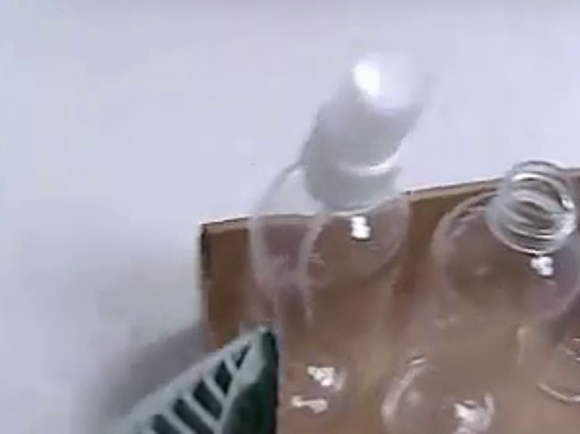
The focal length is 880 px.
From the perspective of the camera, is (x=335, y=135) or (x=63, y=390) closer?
(x=335, y=135)

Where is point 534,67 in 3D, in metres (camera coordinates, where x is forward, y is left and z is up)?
(0.415, -0.118, 0.072)

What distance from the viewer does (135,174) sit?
0.362m

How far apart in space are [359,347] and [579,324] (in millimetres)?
83

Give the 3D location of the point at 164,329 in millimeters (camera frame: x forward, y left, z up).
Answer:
(319, 44, -40)

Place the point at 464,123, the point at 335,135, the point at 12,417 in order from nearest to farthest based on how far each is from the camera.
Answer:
the point at 335,135
the point at 12,417
the point at 464,123

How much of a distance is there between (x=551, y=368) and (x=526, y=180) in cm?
11.0

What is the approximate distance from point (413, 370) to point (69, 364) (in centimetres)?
11.7

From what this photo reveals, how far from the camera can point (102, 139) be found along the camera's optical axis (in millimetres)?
373

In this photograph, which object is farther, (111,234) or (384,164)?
(111,234)

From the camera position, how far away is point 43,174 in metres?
0.359

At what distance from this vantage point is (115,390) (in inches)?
11.93

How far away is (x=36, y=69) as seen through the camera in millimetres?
397

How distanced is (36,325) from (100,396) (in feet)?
0.120

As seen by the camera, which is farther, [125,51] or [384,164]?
[125,51]

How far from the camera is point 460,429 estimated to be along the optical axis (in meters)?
0.289

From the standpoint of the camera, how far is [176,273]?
334mm

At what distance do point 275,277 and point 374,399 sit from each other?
0.075 meters

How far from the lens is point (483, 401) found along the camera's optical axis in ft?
0.967

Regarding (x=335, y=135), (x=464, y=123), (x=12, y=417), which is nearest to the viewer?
(x=335, y=135)

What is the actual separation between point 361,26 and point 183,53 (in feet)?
0.290

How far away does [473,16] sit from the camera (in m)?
0.437

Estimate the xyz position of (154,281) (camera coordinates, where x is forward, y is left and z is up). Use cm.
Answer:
(33.1, 5.0, -2.4)
